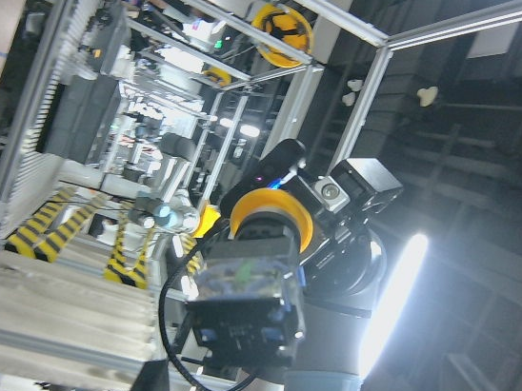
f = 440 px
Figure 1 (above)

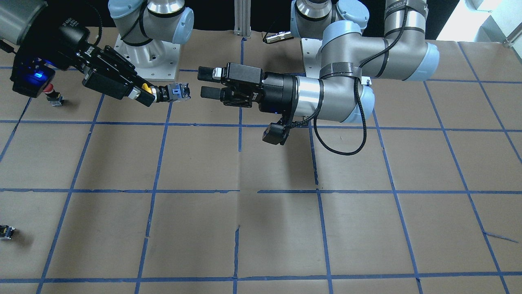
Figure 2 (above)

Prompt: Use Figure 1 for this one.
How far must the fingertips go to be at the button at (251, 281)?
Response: Close to 45 millimetres.

